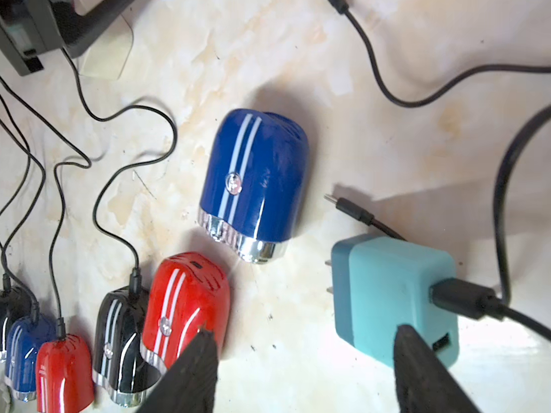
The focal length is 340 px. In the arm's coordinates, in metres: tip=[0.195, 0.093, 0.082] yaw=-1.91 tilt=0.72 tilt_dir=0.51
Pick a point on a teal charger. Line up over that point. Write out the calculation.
Teal charger: pixel (393, 293)
Where the gripper would land: (373, 292)
Offset right in the picture ≈ 0.008 m
Offset up in the picture ≈ 0.001 m
Picture right, in the arm's axes = (cos(yaw), sin(yaw)) = (cos(-1.91), sin(-1.91)) = (-0.333, -0.943)
Picture up, in the arm's axes = (-sin(yaw), cos(yaw)) = (0.943, -0.333)
Move = offset right × picture right + offset up × picture up = 0.008 × (-0.333, -0.943) + 0.001 × (0.943, -0.333) = (-0.002, -0.008) m
Target = tip + move = (0.195, 0.093) + (-0.002, -0.008) = (0.193, 0.085) m
Length of the move = √((-0.002)² + (-0.008)²) = 0.008 m
Lined up to begin with (within 0.02 m)? 0.008 < 0.02, so yes
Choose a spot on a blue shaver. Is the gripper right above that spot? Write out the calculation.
Blue shaver: pixel (260, 179)
Where the gripper would land: (373, 292)
Offset right in the picture ≈ -0.056 m
Offset up in the picture ≈ 0.039 m
Picture right, in the arm's axes = (cos(yaw), sin(yaw)) = (cos(-1.91), sin(-1.91)) = (-0.333, -0.943)
Picture up, in the arm's axes = (-sin(yaw), cos(yaw)) = (0.943, -0.333)
Move = offset right × picture right + offset up × picture up = -0.056 × (-0.333, -0.943) + 0.039 × (0.943, -0.333) = (0.055, 0.040) m
Target = tip + move = (0.195, 0.093) + (0.055, 0.040) = (0.250, 0.133) m
Length of the move = √(0.055² + 0.040²) = 0.068 m
Lined up (within 0.02 m)? 0.068 ≥ 0.02, so no
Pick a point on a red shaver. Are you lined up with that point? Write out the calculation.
Red shaver: pixel (185, 304)
Where the gripper would land: (373, 292)
Offset right in the picture ≈ -0.115 m
Offset up in the picture ≈ -0.032 m
Picture right, in the arm's axes = (cos(yaw), sin(yaw)) = (cos(-1.91), sin(-1.91)) = (-0.333, -0.943)
Picture up, in the arm's axes = (-sin(yaw), cos(yaw)) = (0.943, -0.333)
Move = offset right × picture right + offset up × picture up = -0.115 × (-0.333, -0.943) + (-0.032) × (0.943, -0.333) = (0.008, 0.119) m
Target = tip + move = (0.195, 0.093) + (0.008, 0.119) = (0.203, 0.212) m
Length of the move = √(0.008² + 0.119²) = 0.119 m
Lined up (within 0.02 m)? 0.119 ≥ 0.02, so no
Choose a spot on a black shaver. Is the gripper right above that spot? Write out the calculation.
Black shaver: pixel (120, 336)
Where the gripper would land: (373, 292)
Offset right in the picture ≈ -0.184 m
Offset up in the picture ≈ -0.069 m
Picture right, in the arm's axes = (cos(yaw), sin(yaw)) = (cos(-1.91), sin(-1.91)) = (-0.333, -0.943)
Picture up, in the arm's axes = (-sin(yaw), cos(yaw)) = (0.943, -0.333)
Move = offset right × picture right + offset up × picture up = -0.184 × (-0.333, -0.943) + (-0.069) × (0.943, -0.333) = (-0.004, 0.196) m
Target = tip + move = (0.195, 0.093) + (-0.004, 0.196) = (0.191, 0.289) m
Length of the move = √((-0.004)² + 0.196²) = 0.196 m
Lined up (within 0.02 m)? 0.196 ≥ 0.02, so no
